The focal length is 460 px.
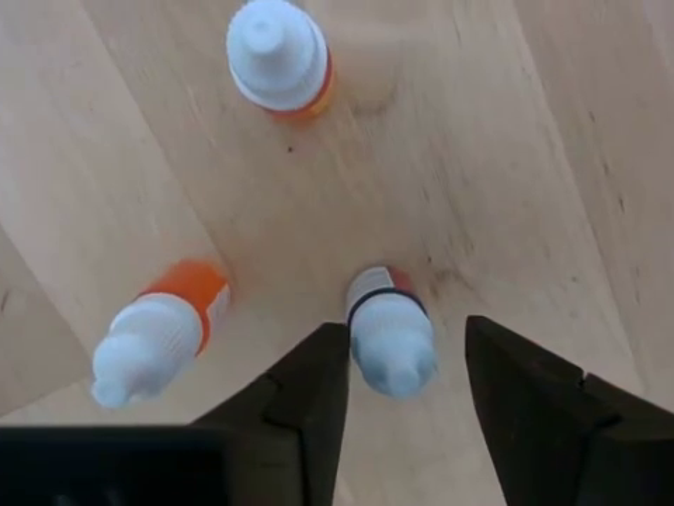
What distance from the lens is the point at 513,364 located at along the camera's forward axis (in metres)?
0.078

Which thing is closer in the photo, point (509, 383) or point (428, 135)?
point (509, 383)

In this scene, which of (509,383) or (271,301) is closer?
(509,383)

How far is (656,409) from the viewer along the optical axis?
2.39 inches

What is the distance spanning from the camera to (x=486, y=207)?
0.114 metres

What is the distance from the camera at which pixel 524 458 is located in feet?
0.244

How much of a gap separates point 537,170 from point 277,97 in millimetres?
70

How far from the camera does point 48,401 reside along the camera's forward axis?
0.129 m

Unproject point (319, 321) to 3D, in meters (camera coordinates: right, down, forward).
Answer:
(-0.004, 0.018, 0.122)

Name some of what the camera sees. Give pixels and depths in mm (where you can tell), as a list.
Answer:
- dark band (388, 294)
- orange-banded bottle (278, 56): 68 mm

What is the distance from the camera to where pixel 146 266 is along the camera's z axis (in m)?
0.120

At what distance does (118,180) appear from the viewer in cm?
11.6

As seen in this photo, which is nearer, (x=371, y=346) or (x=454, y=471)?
(x=371, y=346)

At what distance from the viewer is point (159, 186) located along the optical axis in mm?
116

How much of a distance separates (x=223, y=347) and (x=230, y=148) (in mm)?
52

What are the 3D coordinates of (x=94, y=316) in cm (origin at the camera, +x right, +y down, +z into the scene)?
(-6.4, 1.7, 12.3)

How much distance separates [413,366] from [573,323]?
2.50 inches

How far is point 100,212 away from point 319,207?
55mm
